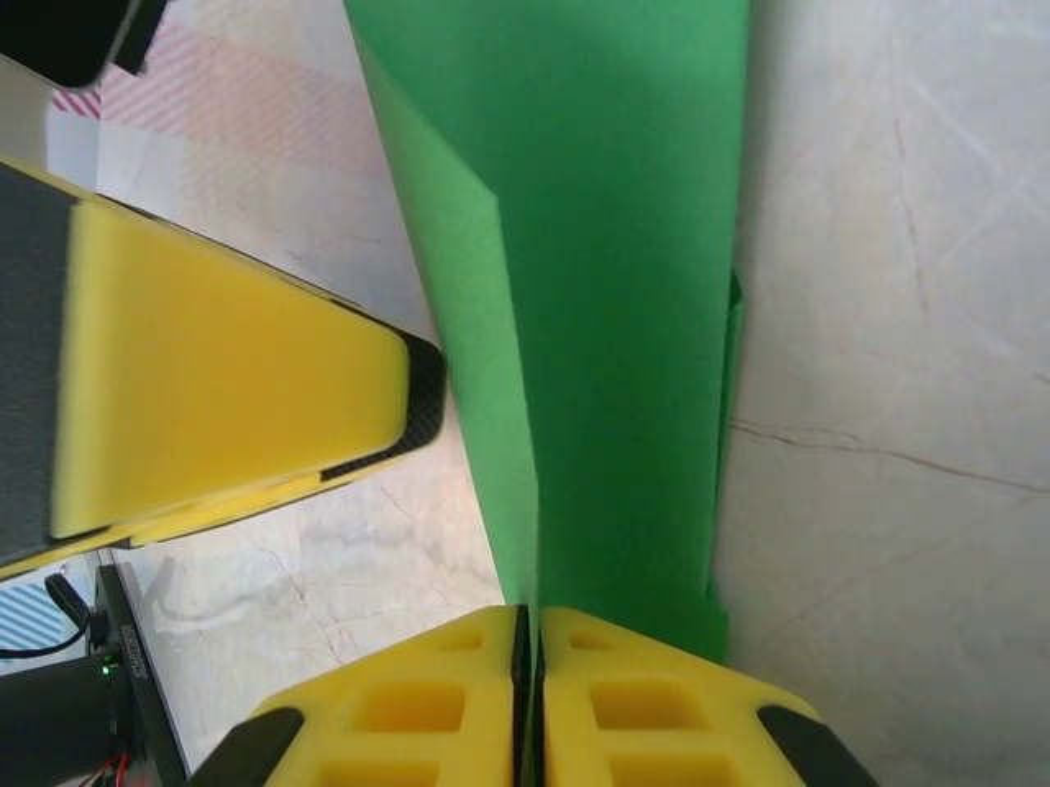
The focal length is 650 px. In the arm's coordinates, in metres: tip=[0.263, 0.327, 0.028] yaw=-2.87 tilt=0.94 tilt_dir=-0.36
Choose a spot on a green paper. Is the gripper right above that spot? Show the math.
Green paper: at (560, 131)
Spot straight below the gripper: (595, 617)
Offset right in the image ≈ -0.001 m
Offset up in the image ≈ 0.077 m
Image right, in the arm's axes = (cos(yaw), sin(yaw)) = (cos(-2.87), sin(-2.87)) = (-0.963, -0.268)
Image up, in the arm's axes = (-sin(yaw), cos(yaw)) = (0.268, -0.963)
Move = offset right * image right + offset up * image up = -0.001 * (-0.963, -0.268) + 0.077 * (0.268, -0.963) = (0.022, -0.074) m
Goal = tip + move = (0.263, 0.327) + (0.022, -0.074) = (0.285, 0.253) m
Length of the move = sqrt(0.022^2 + (-0.074)^2) = 0.077 m
Lined up (within 0.02 m)? 0.077 >= 0.02, so no
